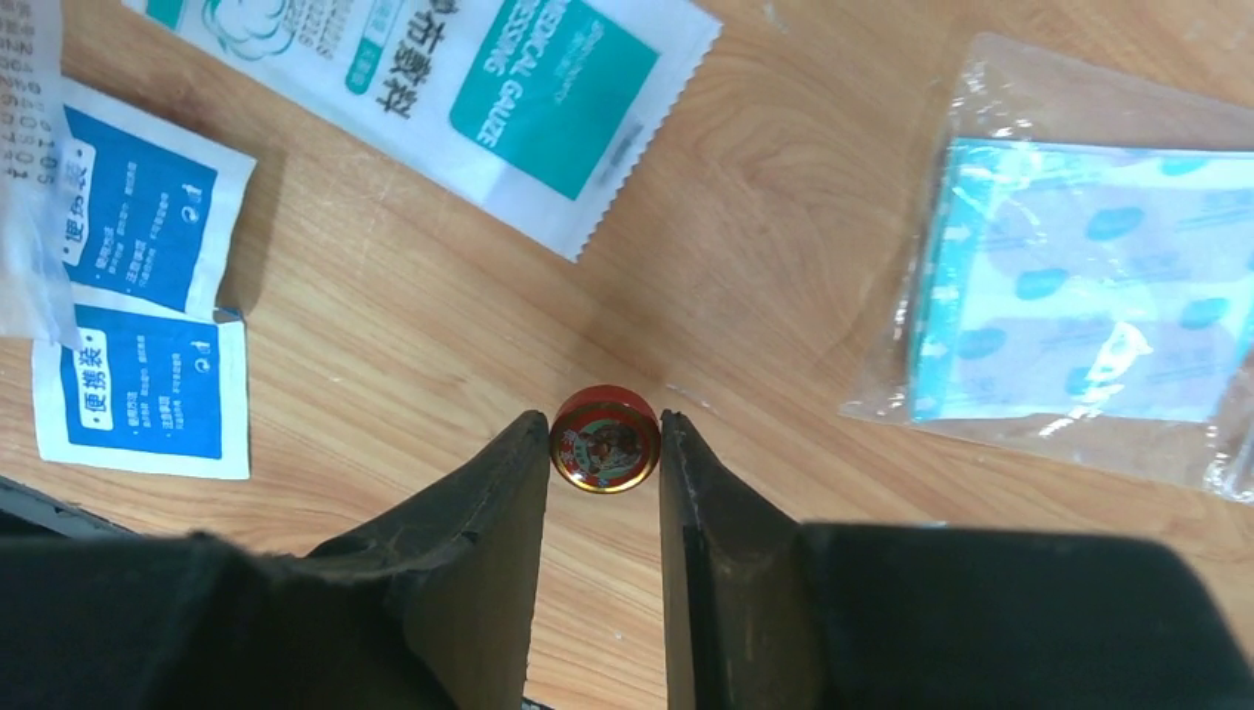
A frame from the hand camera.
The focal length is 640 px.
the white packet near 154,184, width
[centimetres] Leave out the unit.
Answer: 3.8
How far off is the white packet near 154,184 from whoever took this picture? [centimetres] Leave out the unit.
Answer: 13.2
